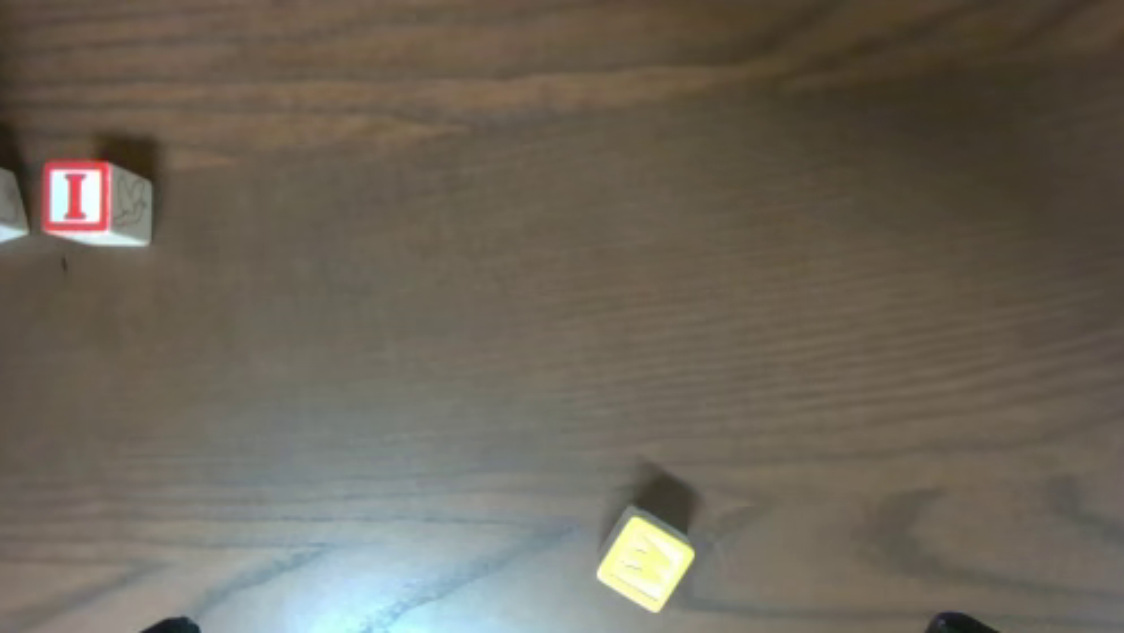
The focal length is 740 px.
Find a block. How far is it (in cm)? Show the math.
Pixel: (96, 193)
Opposite edges: (98, 161), (98, 245)
Size in the image = 245 − 161 = 84 px
True size ≈ 3.5 cm
Depth = focal length × true size / size in the image = 740 × 3.5 / 84 = 30.8 cm
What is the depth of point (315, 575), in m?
0.335
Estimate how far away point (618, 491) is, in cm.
32.6
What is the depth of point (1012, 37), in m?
0.312
